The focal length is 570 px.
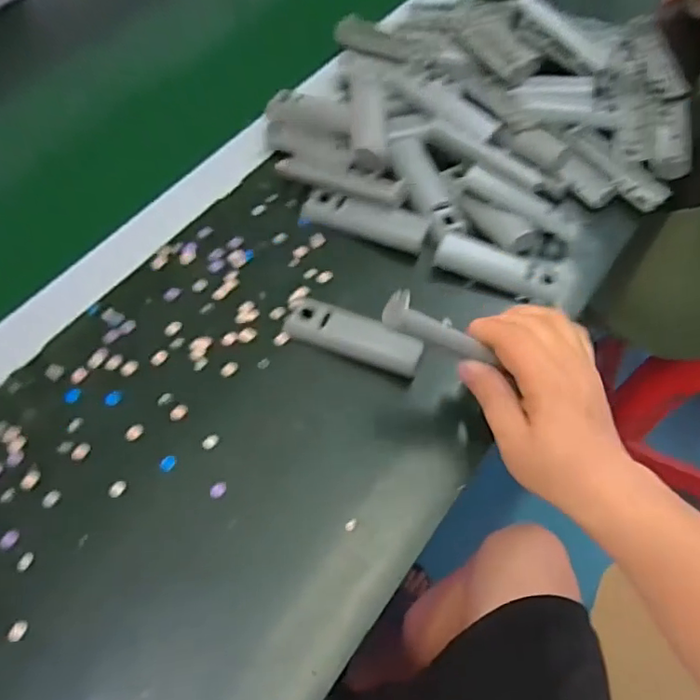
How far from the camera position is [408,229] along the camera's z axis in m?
0.481

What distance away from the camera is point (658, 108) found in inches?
24.20

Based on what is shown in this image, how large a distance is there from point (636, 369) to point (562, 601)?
67.8 cm

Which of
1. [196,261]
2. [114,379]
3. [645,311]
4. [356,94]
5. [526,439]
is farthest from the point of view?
[645,311]

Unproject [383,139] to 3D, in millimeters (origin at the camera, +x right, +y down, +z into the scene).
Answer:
(32, -176, 524)

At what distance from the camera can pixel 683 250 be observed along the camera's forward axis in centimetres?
78.8

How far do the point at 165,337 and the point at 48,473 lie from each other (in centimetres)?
12.2

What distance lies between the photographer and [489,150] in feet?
1.700

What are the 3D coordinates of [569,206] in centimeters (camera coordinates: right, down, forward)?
(20.6, -13.0, 53.4)

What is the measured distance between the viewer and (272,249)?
1.608ft

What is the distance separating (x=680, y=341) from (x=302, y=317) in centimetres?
64.7

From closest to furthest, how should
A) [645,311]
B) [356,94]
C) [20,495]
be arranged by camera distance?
1. [20,495]
2. [356,94]
3. [645,311]

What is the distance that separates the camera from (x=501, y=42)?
0.609 metres

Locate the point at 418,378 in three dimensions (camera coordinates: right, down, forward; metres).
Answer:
(0.052, 0.023, 0.415)

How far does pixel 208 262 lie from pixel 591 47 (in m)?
0.447

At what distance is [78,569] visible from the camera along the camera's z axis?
348mm

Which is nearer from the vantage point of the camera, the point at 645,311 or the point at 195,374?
the point at 195,374

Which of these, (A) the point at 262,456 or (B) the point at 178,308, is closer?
(A) the point at 262,456

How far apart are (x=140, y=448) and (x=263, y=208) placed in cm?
23.4

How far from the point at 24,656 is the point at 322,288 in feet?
1.034

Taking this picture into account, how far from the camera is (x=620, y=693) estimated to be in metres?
0.584

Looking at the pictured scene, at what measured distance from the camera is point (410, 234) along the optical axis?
0.478m
